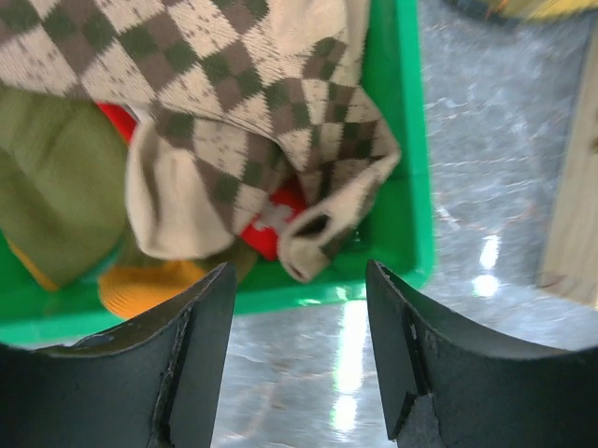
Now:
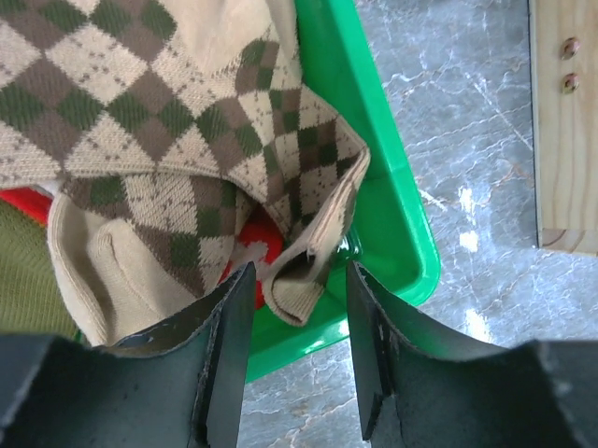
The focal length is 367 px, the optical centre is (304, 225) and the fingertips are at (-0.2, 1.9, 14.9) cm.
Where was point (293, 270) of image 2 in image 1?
[307, 233]
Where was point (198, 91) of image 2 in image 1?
[271, 66]
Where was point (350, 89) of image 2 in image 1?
[396, 97]
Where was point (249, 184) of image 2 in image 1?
[291, 151]
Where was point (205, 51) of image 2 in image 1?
[285, 37]
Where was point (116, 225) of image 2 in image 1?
[180, 154]
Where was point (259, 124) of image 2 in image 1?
[312, 106]
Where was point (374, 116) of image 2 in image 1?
[410, 124]
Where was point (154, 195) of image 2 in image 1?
[215, 139]
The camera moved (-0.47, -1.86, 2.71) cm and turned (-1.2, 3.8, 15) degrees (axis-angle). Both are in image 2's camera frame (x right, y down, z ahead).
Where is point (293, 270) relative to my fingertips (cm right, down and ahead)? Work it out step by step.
Match in image 1: (307, 233)
Lens distortion: small
Corrected for the turn = (307, 233) rotated by (1.2, -3.8, -15) degrees = (284, 228)
Disparity in y = 228 − 270 = -42 px
Pixels from centre = 228 − 225 = 3 px
Depth = (focal length × move down − pixels from centre × move ahead) ÷ disparity = (367 × (-1.86) − 3 × 2.71) ÷ (-42) = (-682.62 − 8.13) ÷ (-42) = -690.75 ÷ (-42) = 16.4 cm
Right of the camera = (x − centre x) × depth ÷ focal length = (293 − 304) × 16.4 ÷ 367 = -0.5 cm
Down from the camera = (y − centre y) × depth ÷ focal length = (270 − 225) × 16.4 ÷ 367 = 2.0 cm
Offset = (right, down, depth) − fingertips = (-0.5, 2.0, 16.4) − (-0.2, 1.9, 14.9) = (-0.3, 0.1, 1.5) cm
Is that point where the fingertips would close? maybe
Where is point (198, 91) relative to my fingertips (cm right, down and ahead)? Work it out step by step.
Match in image 1: (271, 66)
Lens distortion: small
Corrected for the turn = (271, 66) rotated by (1.2, -3.8, -15) degrees = (204, 72)
Disparity in y = 72 − 91 = -19 px
Pixels from centre = 72 − 225 = -153 px
Depth = (focal length × move down − pixels from centre × move ahead) ÷ disparity = (367 × (-1.86) − (-153) × 2.71) ÷ (-19) = (-682.62 − (-414.63)) ÷ (-19) = -267.99 ÷ (-19) = 14.1 cm
Right of the camera = (x − centre x) × depth ÷ focal length = (198 − 304) × 14.1 ÷ 367 = -4.1 cm
Down from the camera = (y − centre y) × depth ÷ focal length = (91 − 225) × 14.1 ÷ 367 = -5.1 cm
Offset = (right, down, depth) − fingertips = (-4.1, -5.1, 14.1) − (-0.2, 1.9, 14.9) = (-3.9, -7.0, -0.8) cm
Is that point where the fingertips would close? no
